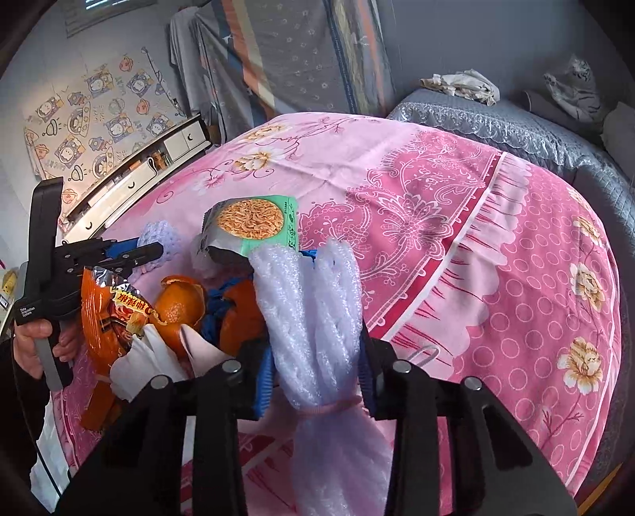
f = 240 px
Estimate the distance from the camera to the spot at pixel 507,385. Looks like 9 centimetres.
Say the depth of the spot at pixel 435,102. Around 87 centimetres.
Checking: how far is the spot at pixel 516,355 from my camera right now? Close to 10 centimetres.
In three-dimensional space, how far apart are the spot at pixel 435,102 and the spot at pixel 387,280? I'd say 114 centimetres.
